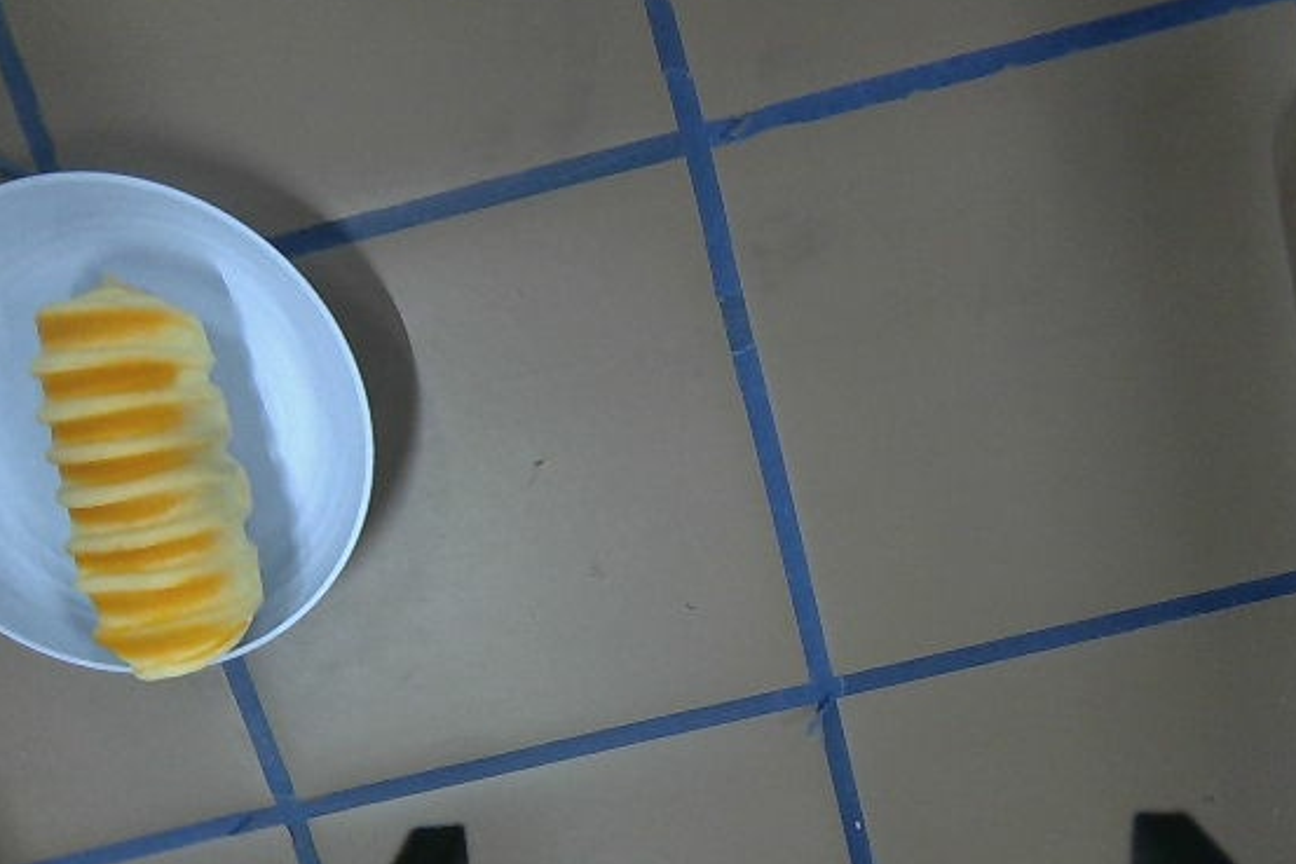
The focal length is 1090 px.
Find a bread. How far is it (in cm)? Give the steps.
Location: (148, 478)
Endpoints: (110, 281), (191, 673)
Span in the image = √((191 − 110)² + (673 − 281)²) = 400 px
Physical span ≈ 15.4 cm
Distance from the camera = focal length × physical span ÷ span in the image = 1090 × 15.4 ÷ 400 = 42.0 cm
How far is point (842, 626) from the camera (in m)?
0.47
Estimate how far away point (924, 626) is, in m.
0.47
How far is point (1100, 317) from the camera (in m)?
0.44
